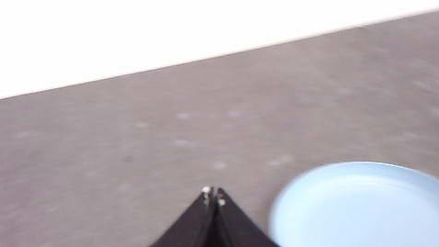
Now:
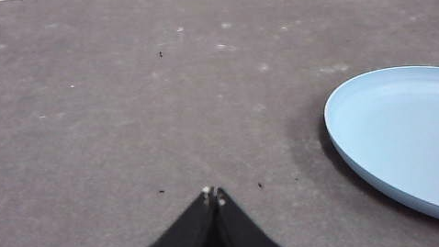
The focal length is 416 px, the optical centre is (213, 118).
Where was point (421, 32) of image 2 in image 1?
[350, 108]
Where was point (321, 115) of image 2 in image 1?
[271, 216]
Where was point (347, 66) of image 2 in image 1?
[291, 156]
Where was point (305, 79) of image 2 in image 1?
[255, 175]
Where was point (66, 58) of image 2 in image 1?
[42, 174]
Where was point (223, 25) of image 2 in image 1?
[180, 115]
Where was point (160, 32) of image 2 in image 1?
[124, 131]
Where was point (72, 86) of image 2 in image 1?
[52, 209]
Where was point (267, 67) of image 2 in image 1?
[223, 164]
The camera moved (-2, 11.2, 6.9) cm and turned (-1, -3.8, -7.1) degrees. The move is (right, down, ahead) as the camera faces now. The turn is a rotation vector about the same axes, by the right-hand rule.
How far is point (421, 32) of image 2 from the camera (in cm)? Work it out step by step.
Match in image 1: (350, 108)
Lens distortion: small
Without the rotation = (350, 108) rotated by (1, 3.8, 7.1) degrees = (382, 120)
Disparity in y = 120 - 32 = 88 px
Pixels from centre = 120 - 118 = 2 px
Depth = (focal length × move down - pixels from centre × move ahead) / disparity = (416 × 11.2 - 2 × 6.9) / 88 = (4659.2 - 13.8) / 88 = 4645.4 / 88 = 52.8 cm
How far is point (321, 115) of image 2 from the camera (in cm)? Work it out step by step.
Match in image 1: (271, 216)
Lens distortion: small
Without the rotation = (271, 216) rotated by (1, 3.8, 7.1) degrees = (287, 218)
Disparity in y = 218 - 115 = 103 px
Pixels from centre = 218 - 118 = 100 px
Depth = (focal length × move down - pixels from centre × move ahead) / disparity = (416 × 11.2 - 100 × 6.9) / 103 = (4659.2 - 690) / 103 = 3969.2 / 103 = 38.5 cm
